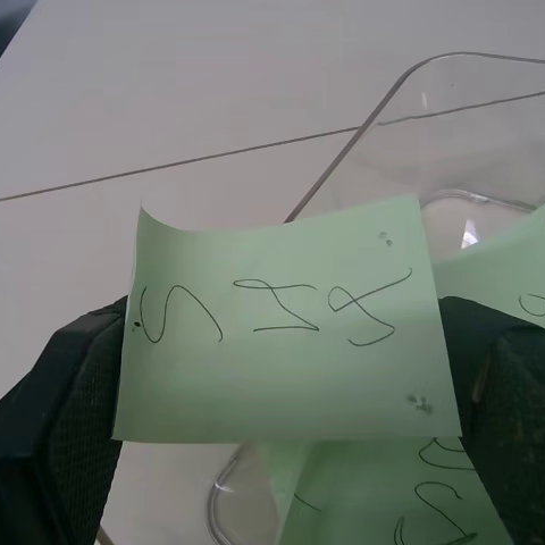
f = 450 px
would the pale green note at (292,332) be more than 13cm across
No.

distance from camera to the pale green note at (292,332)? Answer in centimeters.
8.7cm.

